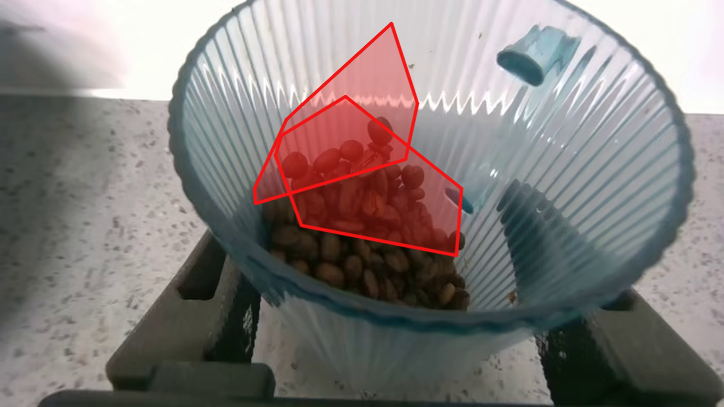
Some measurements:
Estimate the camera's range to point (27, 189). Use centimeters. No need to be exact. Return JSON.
{"answer_cm": 18}
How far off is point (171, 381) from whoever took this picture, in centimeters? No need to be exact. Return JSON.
{"answer_cm": 6}
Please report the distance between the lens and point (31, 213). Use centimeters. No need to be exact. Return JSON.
{"answer_cm": 17}
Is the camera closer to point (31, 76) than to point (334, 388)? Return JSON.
{"answer": false}
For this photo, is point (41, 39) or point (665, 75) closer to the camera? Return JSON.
{"answer": "point (41, 39)"}
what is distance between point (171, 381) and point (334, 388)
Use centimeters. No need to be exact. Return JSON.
{"answer_cm": 10}
